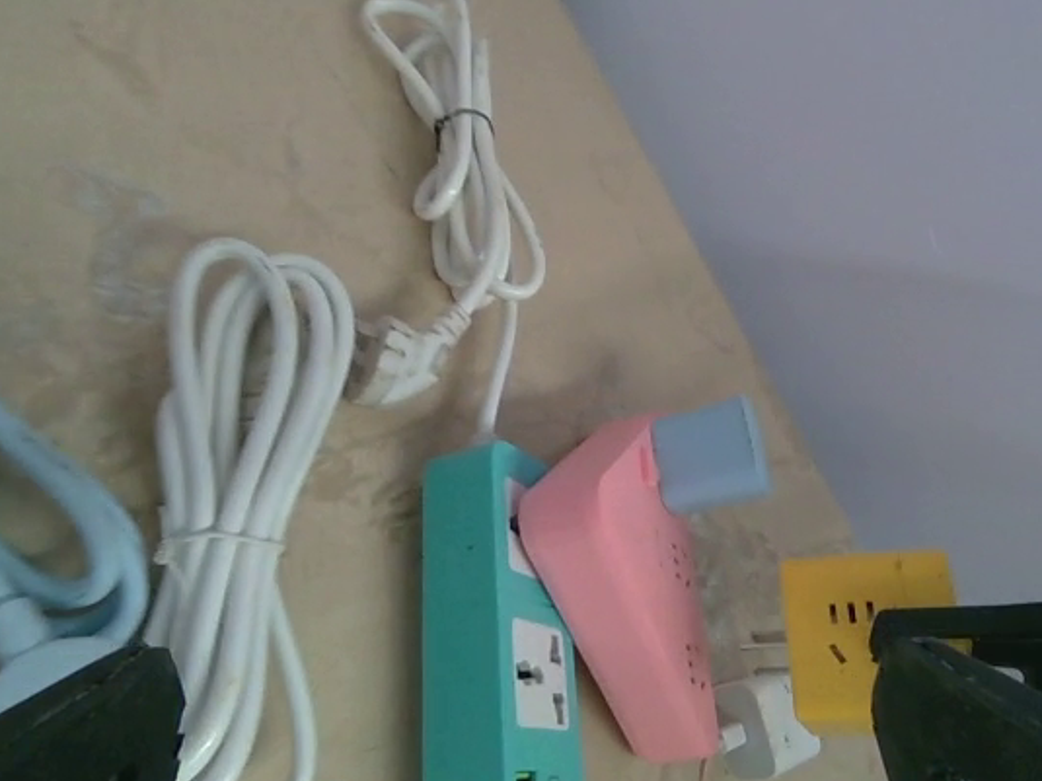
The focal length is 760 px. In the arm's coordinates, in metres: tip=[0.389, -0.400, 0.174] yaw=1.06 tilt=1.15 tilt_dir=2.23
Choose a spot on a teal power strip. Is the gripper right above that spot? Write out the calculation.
Teal power strip: pixel (501, 729)
Spot straight below the gripper: (183, 772)
Offset right in the picture ~ 0.089 m
Offset up in the picture ~ 0.018 m
Picture right, in the arm's axes = (cos(yaw), sin(yaw)) = (cos(1.06), sin(1.06)) = (0.489, 0.872)
Picture up, in the arm's axes = (-sin(yaw), cos(yaw)) = (-0.872, 0.489)
Move = offset right * picture right + offset up * picture up = 0.089 * (0.489, 0.872) + 0.018 * (-0.872, 0.489) = (0.028, 0.086) m
New position = tip + move = (0.389, -0.400) + (0.028, 0.086) = (0.417, -0.314) m
Distance to move = sqrt(0.028**2 + 0.086**2) = 0.090 m
Lined up (within 0.02 m)? 0.090 >= 0.02, so no
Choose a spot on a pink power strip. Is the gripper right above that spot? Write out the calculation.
Pink power strip: pixel (604, 544)
Spot straight below the gripper: (183, 772)
Offset right in the picture ~ 0.112 m
Offset up in the picture ~ 0.074 m
Picture right, in the arm's axes = (cos(yaw), sin(yaw)) = (cos(1.06), sin(1.06)) = (0.489, 0.872)
Picture up, in the arm's axes = (-sin(yaw), cos(yaw)) = (-0.872, 0.489)
Move = offset right * picture right + offset up * picture up = 0.112 * (0.489, 0.872) + 0.074 * (-0.872, 0.489) = (-0.010, 0.134) m
New position = tip + move = (0.389, -0.400) + (-0.010, 0.134) = (0.379, -0.266) m
Distance to move = sqrt((-0.010)**2 + 0.134**2) = 0.134 m
Lined up (within 0.02 m)? 0.134 >= 0.02, so no
